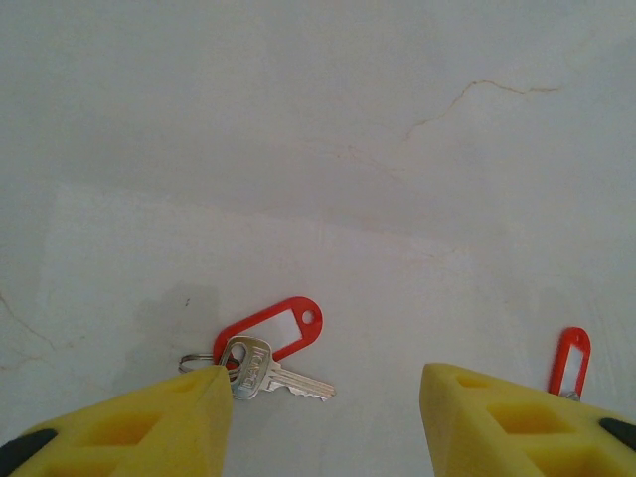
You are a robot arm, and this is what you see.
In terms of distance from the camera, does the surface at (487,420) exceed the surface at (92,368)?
no

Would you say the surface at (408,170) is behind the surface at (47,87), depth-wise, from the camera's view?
yes

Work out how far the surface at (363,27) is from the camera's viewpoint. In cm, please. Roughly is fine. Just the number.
21

